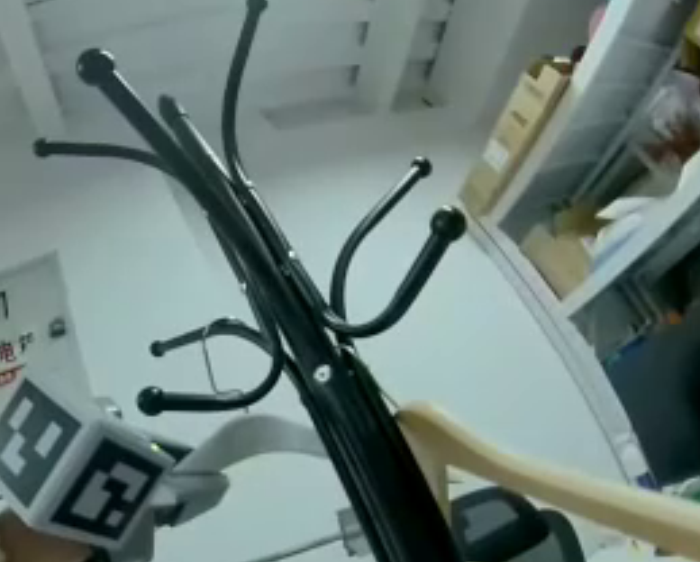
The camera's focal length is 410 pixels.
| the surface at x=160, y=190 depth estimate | 1184 millimetres. |
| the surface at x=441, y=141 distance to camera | 2119 millimetres. |
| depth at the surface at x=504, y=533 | 794 millimetres. |
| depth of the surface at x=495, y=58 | 2038 millimetres. |
